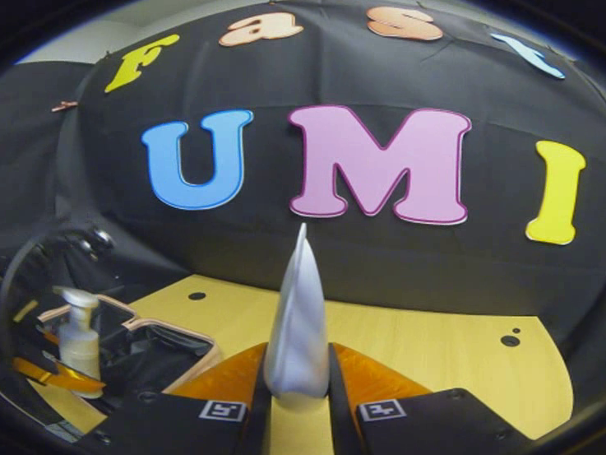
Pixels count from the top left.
From the viewpoint of this photo, point x=325, y=229 is 557 mm away.
From the viewpoint of this photo, point x=344, y=428 is 54 mm away.
From the viewpoint of this photo, point x=237, y=208 is 603 mm away.
From the viewpoint of this photo, point x=207, y=163 is 580 mm away.
From the viewpoint of this photo, point x=249, y=109 is 504 mm away.
